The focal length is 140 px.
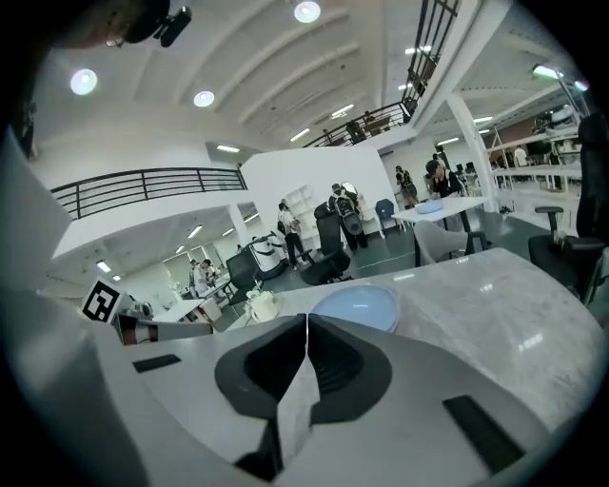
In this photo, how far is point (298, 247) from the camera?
3769mm

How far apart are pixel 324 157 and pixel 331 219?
2.632m

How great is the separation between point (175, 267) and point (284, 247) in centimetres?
535.3

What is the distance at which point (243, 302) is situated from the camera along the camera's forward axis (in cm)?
275.2

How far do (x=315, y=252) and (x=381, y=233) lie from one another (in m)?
1.830

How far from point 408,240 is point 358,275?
1305 mm

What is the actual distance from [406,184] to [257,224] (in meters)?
6.102

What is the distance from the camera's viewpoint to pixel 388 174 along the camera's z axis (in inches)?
183.09

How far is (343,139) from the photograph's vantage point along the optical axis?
14.713ft

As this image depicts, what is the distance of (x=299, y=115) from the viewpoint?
5535 millimetres

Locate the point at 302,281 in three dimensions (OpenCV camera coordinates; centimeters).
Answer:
(-11.0, 70.3, 273.7)

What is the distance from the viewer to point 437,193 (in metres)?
1.561

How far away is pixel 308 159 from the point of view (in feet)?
11.458

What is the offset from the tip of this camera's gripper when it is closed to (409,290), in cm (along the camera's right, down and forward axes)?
(33.1, 9.2, 28.3)

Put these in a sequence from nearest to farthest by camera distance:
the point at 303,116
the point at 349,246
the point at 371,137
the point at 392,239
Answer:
the point at 392,239 → the point at 349,246 → the point at 371,137 → the point at 303,116

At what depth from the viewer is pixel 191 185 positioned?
3.035 metres

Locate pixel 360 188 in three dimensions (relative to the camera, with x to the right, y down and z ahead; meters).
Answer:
(1.290, -1.388, 3.283)

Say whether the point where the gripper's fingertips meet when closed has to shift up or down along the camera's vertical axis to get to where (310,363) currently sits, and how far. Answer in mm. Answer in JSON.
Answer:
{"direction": "down", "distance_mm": 244}

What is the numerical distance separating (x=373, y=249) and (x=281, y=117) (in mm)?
7037

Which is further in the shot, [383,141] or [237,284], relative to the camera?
[383,141]

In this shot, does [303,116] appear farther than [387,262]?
Yes

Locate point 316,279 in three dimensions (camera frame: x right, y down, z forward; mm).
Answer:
(91, 360, 1480)

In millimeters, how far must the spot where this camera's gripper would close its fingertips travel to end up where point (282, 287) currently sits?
2873

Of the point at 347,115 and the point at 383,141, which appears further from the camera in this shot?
the point at 347,115

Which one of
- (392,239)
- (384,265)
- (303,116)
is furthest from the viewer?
(303,116)

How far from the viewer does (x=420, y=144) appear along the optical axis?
12.770 feet

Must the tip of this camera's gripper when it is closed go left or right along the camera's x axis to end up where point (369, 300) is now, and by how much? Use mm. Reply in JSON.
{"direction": "right", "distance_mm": 201}
